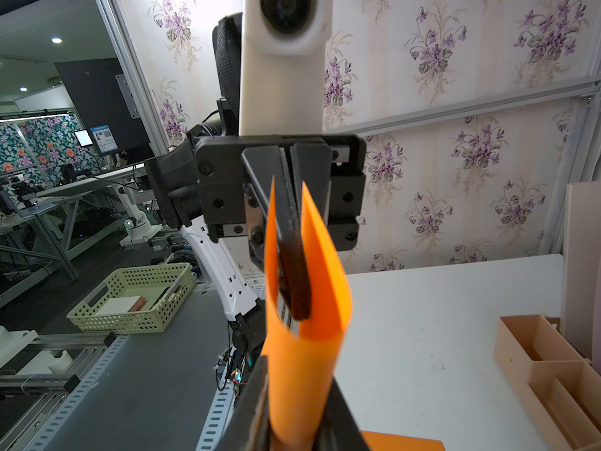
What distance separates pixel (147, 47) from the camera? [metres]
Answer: about 0.595m
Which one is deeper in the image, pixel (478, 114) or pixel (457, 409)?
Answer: pixel (478, 114)
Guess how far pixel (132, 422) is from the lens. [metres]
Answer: about 0.490m
